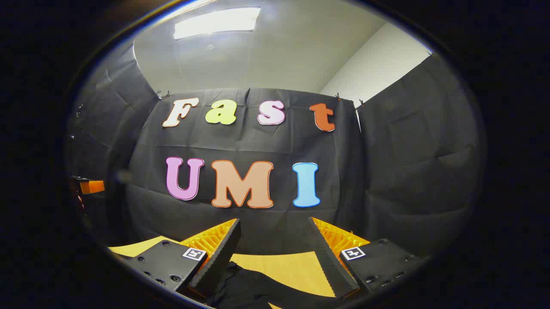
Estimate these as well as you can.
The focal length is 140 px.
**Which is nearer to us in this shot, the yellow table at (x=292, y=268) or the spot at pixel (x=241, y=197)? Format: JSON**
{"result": "yellow table at (x=292, y=268)"}

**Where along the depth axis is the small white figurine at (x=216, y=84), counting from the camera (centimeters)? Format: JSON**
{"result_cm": null}

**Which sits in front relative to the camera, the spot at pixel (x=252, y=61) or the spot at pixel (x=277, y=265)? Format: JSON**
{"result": "spot at pixel (x=277, y=265)"}

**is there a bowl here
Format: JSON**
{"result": false}

